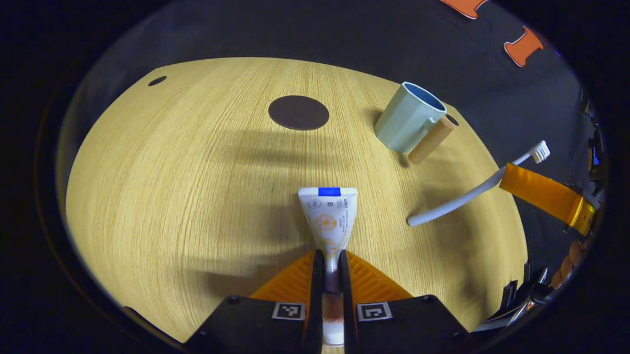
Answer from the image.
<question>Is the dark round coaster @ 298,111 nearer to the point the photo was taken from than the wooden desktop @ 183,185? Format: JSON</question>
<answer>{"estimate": false}</answer>
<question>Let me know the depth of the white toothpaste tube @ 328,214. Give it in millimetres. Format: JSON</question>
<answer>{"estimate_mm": 131}</answer>
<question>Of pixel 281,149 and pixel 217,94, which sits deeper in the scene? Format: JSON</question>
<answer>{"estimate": "pixel 217,94"}</answer>
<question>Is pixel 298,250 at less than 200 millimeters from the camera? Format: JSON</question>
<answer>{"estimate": true}</answer>
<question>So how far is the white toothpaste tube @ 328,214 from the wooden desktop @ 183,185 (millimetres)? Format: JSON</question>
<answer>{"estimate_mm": 166}</answer>
